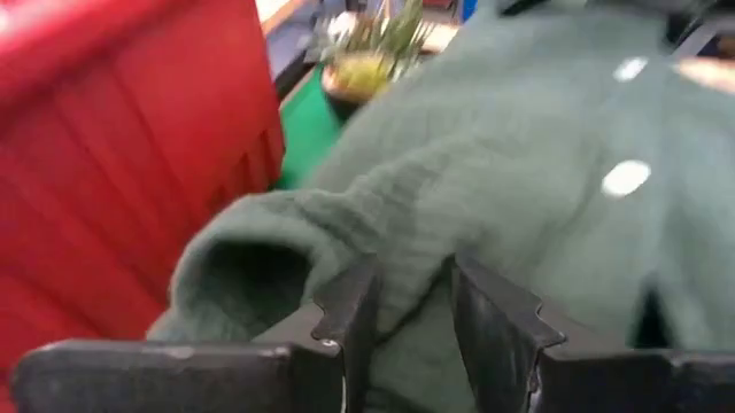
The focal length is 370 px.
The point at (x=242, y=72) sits 10.0 in from the camera.
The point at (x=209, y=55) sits 8.5 in from the camera.
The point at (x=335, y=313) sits 2.7 in from the camera.
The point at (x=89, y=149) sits 6.2 in from the camera.
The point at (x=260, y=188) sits 12.5 in from the camera.
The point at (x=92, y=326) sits 7.2 in from the camera.
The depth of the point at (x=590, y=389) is 1.8 in.
